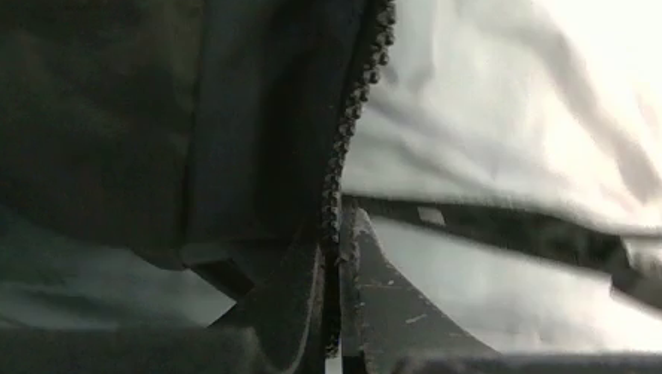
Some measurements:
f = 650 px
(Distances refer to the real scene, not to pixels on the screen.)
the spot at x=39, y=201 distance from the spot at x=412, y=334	18.4 centimeters.
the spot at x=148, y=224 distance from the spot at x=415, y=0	14.9 centimeters.
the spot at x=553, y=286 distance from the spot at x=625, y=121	10.5 centimeters.
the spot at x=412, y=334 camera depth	8.5 centimeters.
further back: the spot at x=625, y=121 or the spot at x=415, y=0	The spot at x=625, y=121.
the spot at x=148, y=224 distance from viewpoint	24.1 centimeters.
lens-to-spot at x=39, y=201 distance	22.9 centimeters.
